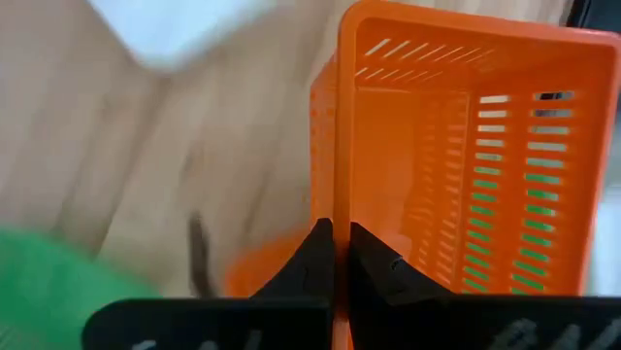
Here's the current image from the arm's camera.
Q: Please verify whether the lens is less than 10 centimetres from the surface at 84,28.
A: no
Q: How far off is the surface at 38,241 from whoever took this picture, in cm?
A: About 30 centimetres.
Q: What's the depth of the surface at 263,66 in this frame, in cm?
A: Roughly 36 centimetres from the viewpoint.
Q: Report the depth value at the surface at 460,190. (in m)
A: That's 0.19 metres.
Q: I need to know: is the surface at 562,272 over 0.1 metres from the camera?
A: yes
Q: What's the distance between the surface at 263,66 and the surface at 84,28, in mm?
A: Around 176 millimetres.
